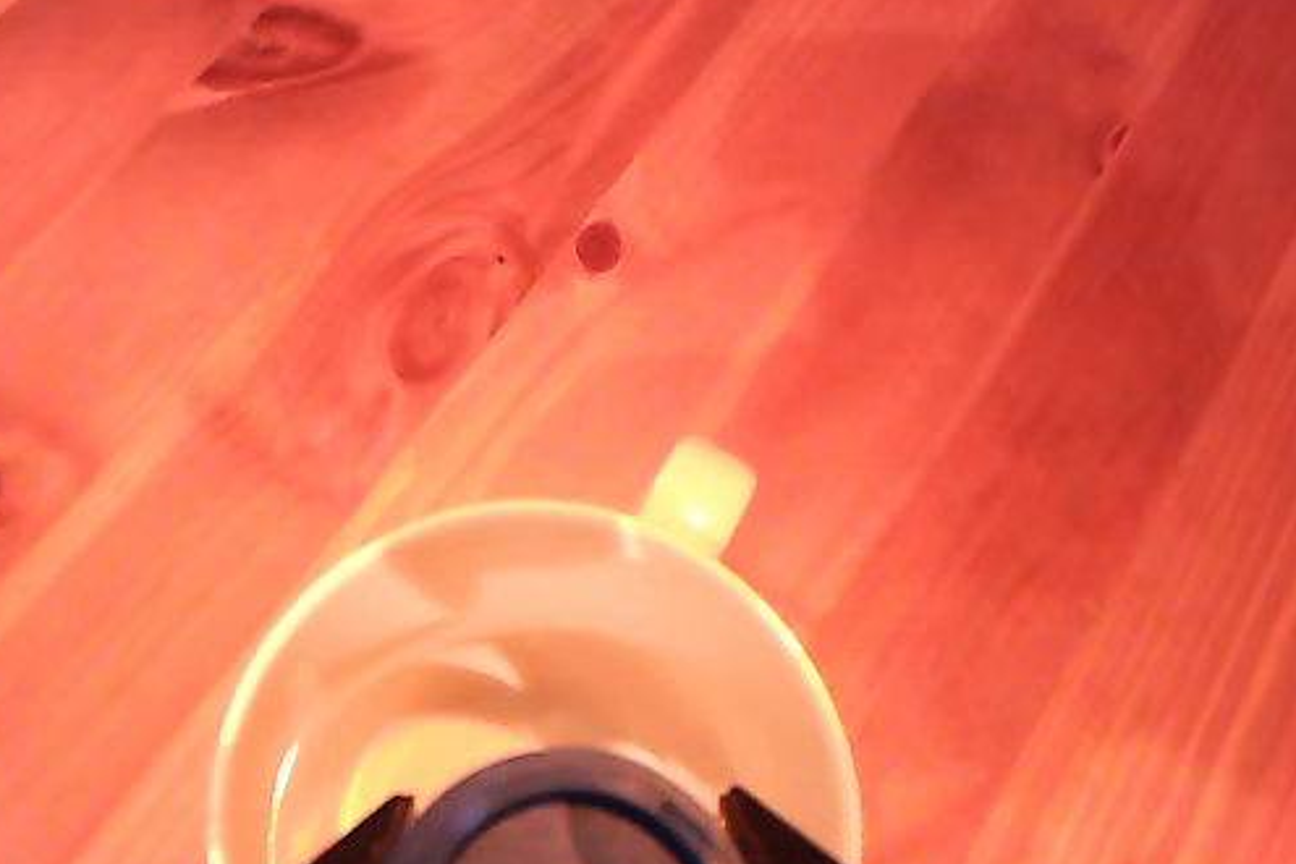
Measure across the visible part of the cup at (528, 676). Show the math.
Physical size ≈ 7.5 cm
Edges: (232, 703), (803, 652)
Size in the image = √((803 − 232)² + (703 − 652)²) = 573 px
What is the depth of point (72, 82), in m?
0.274
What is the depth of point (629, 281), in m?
0.268
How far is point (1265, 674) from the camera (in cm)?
24.9
